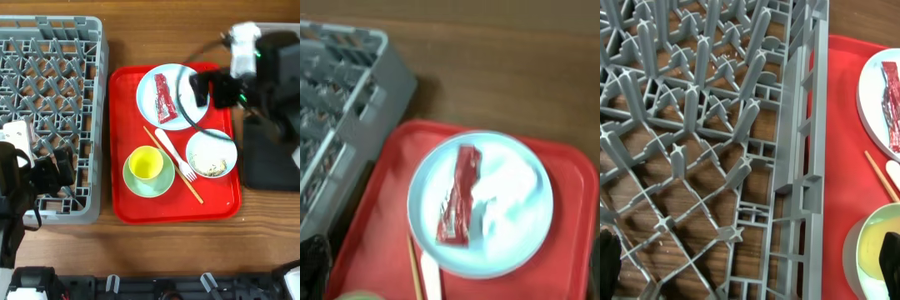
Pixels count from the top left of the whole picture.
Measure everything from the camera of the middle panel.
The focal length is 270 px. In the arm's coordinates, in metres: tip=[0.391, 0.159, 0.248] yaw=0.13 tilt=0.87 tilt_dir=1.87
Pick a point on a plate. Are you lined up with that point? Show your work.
Plate: at (513, 209)
Spot straight below the gripper: (501, 265)
Offset right in the picture ≈ 0.017 m
Offset up in the picture ≈ 0.064 m
Picture right, in the arm's axes = (cos(yaw), sin(yaw)) = (cos(0.13), sin(0.13)) = (0.992, 0.130)
Picture up, in the arm's axes = (-sin(yaw), cos(yaw)) = (-0.130, 0.992)
Move = offset right · picture right + offset up · picture up = 0.017 · (0.992, 0.130) + 0.064 · (-0.130, 0.992) = (0.009, 0.066) m
Target = tip + move = (0.391, 0.159) + (0.009, 0.066) = (0.400, 0.225) m
Length of the move = √(0.009² + 0.066²) = 0.067 m
Lined up (within 0.02 m)? 0.067 ≥ 0.02, so no
